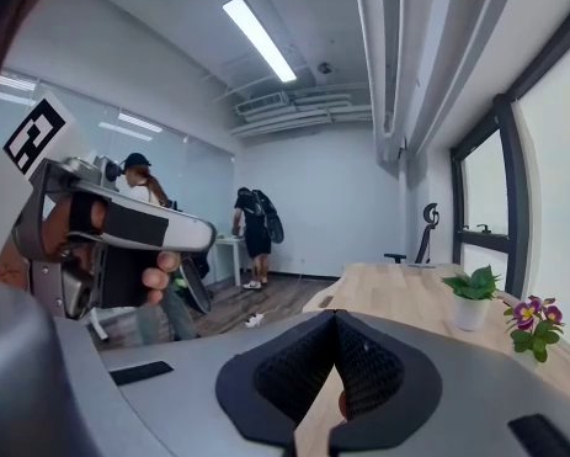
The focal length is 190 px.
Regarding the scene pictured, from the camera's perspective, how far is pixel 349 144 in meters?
2.80

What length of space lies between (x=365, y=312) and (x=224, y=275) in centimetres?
318.6

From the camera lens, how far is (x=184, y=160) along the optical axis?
9.101ft

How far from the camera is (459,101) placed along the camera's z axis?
652 mm

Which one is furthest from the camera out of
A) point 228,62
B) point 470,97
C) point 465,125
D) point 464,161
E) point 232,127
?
point 232,127

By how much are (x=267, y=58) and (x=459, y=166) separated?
233.6 centimetres

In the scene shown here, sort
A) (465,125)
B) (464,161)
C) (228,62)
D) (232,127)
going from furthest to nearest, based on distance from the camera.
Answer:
(232,127) > (228,62) > (464,161) > (465,125)

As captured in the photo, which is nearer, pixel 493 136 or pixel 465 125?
pixel 493 136

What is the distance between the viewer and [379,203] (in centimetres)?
261.8

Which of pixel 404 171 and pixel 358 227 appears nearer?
pixel 404 171

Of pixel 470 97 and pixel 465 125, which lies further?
pixel 465 125

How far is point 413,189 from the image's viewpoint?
6.937 ft

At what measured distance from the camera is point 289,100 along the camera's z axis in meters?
2.66

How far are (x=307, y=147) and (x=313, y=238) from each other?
1.64 m

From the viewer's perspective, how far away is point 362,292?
27.71 inches

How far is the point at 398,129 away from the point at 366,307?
1.78 m

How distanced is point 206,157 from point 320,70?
2294mm

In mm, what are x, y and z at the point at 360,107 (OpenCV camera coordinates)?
(1025, -1794, 2258)

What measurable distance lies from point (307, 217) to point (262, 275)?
1227 millimetres

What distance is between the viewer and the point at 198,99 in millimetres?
2683

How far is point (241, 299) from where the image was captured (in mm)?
2485

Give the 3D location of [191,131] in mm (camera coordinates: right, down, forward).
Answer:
(-1543, -1494, 2713)

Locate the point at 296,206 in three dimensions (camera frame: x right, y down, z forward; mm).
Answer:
(190, -393, 3290)
